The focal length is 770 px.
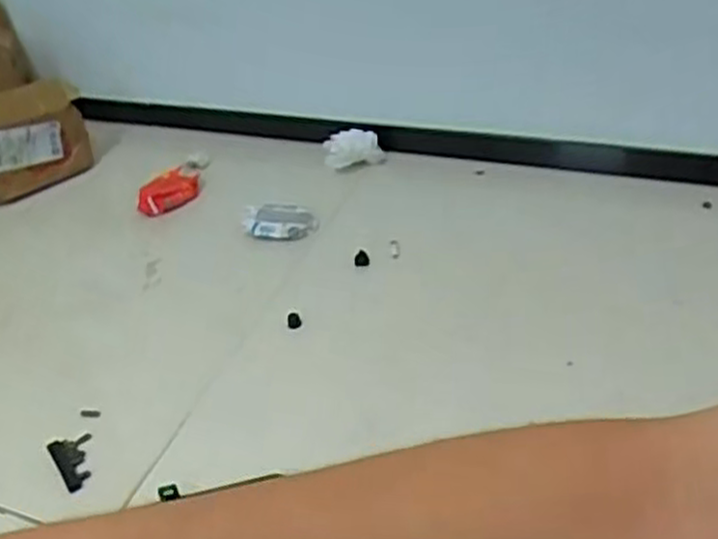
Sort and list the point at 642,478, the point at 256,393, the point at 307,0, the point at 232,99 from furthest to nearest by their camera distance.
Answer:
the point at 232,99, the point at 256,393, the point at 307,0, the point at 642,478

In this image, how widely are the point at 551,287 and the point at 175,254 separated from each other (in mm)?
539

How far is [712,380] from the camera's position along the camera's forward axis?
0.979 metres

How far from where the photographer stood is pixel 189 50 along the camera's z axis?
3.774 feet

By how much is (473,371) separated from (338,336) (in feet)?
0.620

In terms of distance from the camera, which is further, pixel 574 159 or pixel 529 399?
pixel 574 159

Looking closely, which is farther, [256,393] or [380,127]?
[380,127]

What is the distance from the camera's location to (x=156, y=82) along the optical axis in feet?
4.339

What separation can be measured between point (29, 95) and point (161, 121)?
10.54 inches

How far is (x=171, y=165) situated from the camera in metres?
1.235

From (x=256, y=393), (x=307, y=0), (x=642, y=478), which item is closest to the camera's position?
(x=642, y=478)

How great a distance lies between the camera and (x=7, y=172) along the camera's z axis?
1.197 metres

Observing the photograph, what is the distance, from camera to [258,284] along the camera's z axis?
1051 mm

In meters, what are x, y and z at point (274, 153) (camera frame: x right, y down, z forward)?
(-0.147, -0.202, 1.345)

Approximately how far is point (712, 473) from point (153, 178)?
41.36 inches

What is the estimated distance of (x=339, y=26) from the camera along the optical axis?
0.801 m

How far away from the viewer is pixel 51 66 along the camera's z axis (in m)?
1.441

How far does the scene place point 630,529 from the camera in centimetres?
25.4

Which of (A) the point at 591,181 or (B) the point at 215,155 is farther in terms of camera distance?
(B) the point at 215,155

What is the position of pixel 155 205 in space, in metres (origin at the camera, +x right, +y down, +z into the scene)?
(-0.303, -0.096, 1.151)

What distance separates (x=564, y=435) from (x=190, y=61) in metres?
1.035

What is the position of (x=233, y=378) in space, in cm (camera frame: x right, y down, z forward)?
(-15.1, 13.0, 92.5)

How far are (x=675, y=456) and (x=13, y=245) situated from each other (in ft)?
3.477
